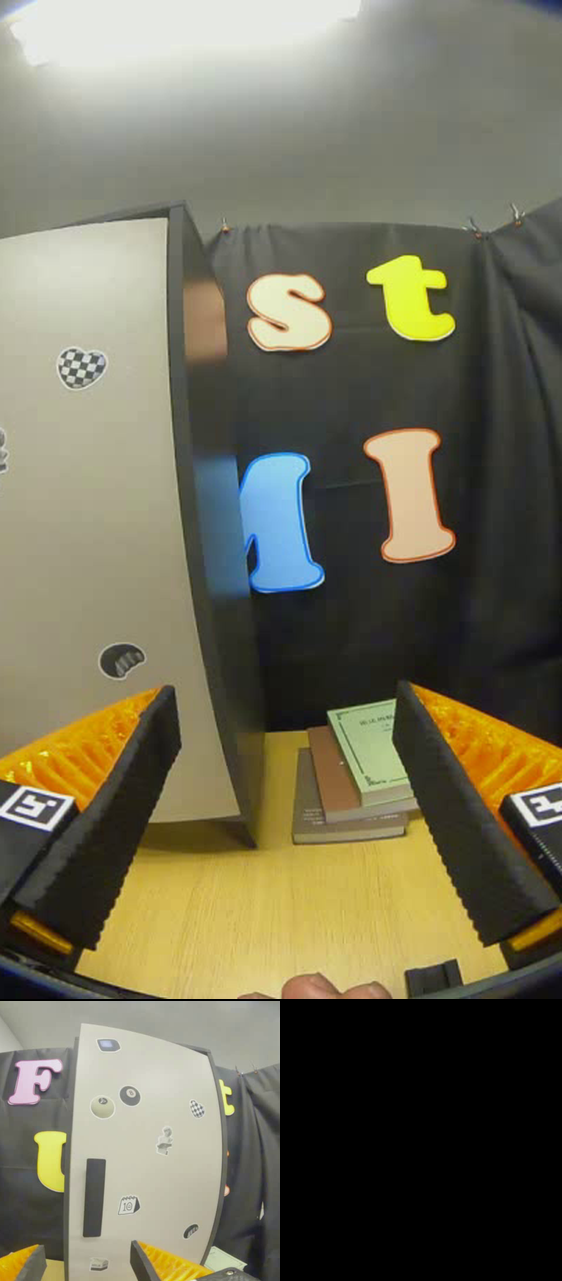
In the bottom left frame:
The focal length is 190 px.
Tell me how much more distant the spot at pixel (224, 1251) is than the cabinet door at pixel (145, 1173).
(1) 52.1 cm (2) 25.7 cm (3) 12.6 cm
-> (2)
Tell me how much more distant the spot at pixel (220, 1053) is than the spot at pixel (167, 1122).
(1) 235.9 cm (2) 150.1 cm
-> (1)
Tell me how much more distant the spot at pixel (39, 1135) is than the spot at pixel (129, 1067).
(1) 34.6 cm (2) 19.6 cm
-> (1)
